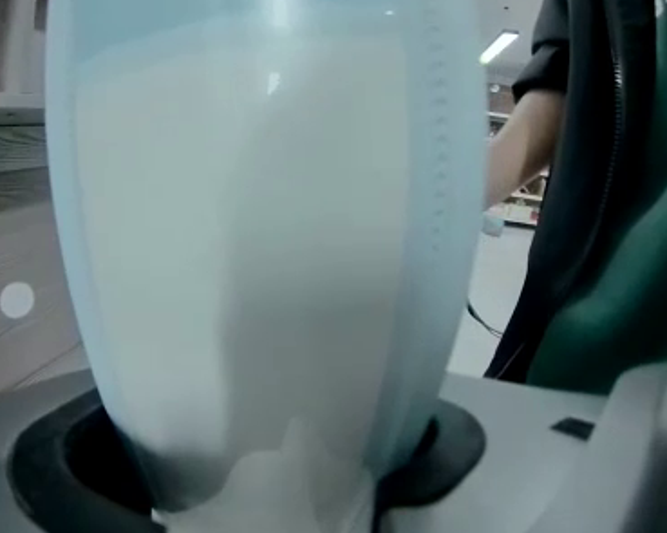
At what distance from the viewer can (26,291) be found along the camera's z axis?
0.205 metres

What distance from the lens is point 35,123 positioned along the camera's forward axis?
0.155 metres

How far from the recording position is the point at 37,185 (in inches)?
7.59

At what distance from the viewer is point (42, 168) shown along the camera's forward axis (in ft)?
0.635

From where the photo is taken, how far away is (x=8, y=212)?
0.163 metres

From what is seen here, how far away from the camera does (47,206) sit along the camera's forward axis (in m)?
0.216

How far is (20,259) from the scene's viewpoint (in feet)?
0.628

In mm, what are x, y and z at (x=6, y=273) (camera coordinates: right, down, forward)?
(-374, 27, 174)

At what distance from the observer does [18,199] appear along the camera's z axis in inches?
6.81

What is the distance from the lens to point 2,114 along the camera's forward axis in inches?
3.54
